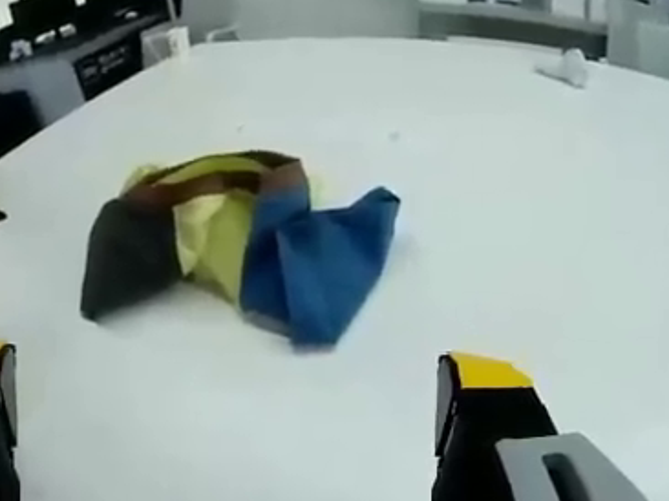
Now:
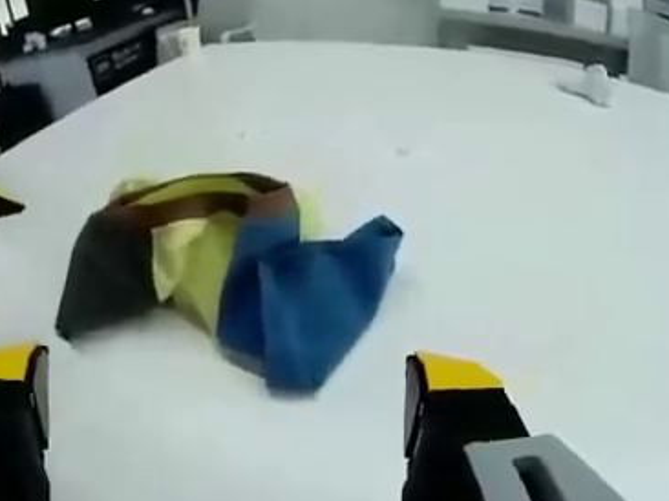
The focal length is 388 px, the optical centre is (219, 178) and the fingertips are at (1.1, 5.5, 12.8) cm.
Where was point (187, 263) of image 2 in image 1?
[208, 237]
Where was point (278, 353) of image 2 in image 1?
[298, 312]
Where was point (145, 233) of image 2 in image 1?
[167, 211]
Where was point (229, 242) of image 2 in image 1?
[247, 215]
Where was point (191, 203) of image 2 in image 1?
[209, 181]
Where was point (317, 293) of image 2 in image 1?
[328, 258]
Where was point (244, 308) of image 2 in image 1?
[262, 275]
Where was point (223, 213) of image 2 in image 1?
[237, 189]
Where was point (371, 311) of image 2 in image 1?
[377, 271]
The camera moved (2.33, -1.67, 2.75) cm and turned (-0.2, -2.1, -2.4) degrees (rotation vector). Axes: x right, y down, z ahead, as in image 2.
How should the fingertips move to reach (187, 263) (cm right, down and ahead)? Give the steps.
Same point in image 1: (208, 237)
Lens distortion: small
Corrected for the turn = (208, 237) rotated by (0.2, 2.1, 2.4) degrees = (220, 235)
Parallax in x = 220 - 187 = 33 px
Pixels from centre = 220 - 219 = 1 px
Depth = (focal length * move right - pixels from centre * move ahead) / parallax = (388 * 2.33 - 1 * 2.75) / 33 = (904.04 - 2.75) / 33 = 901.29 / 33 = 27.3 cm
Right of the camera = (x - centre x) * depth / focal length = (187 - 219) * 27.3 / 388 = -2.3 cm
Down from the camera = (y - centre y) * depth / focal length = (263 - 178) * 27.3 / 388 = 6.0 cm
Offset = (right, down, depth) - fingertips = (-2.3, 6.0, 27.3) - (1.1, 5.5, 12.8) = (-3.4, 0.5, 14.5) cm
Is that point where the fingertips would close? no
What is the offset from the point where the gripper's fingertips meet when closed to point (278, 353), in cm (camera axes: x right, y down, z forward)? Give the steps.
Same point in image 1: (298, 312)
Lens distortion: too large to triangulate
Depth ≈ 22.2 cm
Right of the camera ≈ 3.7 cm
Down from the camera ≈ 10.9 cm
Offset = (right, down, depth) - fingertips = (3.7, 10.9, 22.2) - (1.1, 5.5, 12.8) = (2.6, 5.4, 9.4) cm
Is that point where the fingertips would close? no
